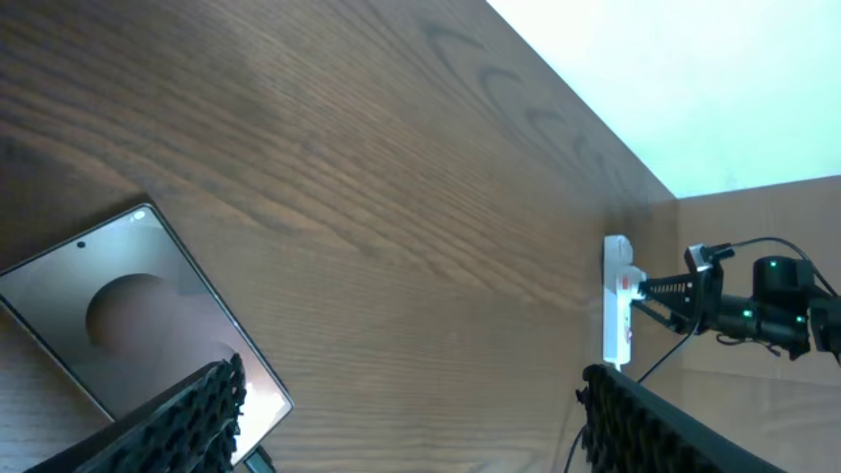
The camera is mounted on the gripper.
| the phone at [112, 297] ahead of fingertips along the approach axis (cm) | 11.6 |
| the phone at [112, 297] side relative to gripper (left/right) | left |
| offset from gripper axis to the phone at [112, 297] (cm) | 16.5 left, 5.5 down |
